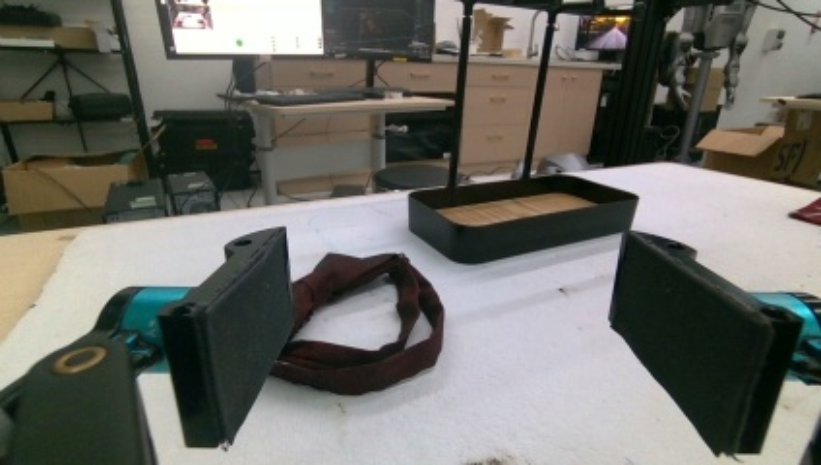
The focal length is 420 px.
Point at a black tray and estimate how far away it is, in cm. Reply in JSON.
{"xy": [471, 245], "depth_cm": 30.5}
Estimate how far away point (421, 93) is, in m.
2.68
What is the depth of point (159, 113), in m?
2.39
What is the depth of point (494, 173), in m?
3.16
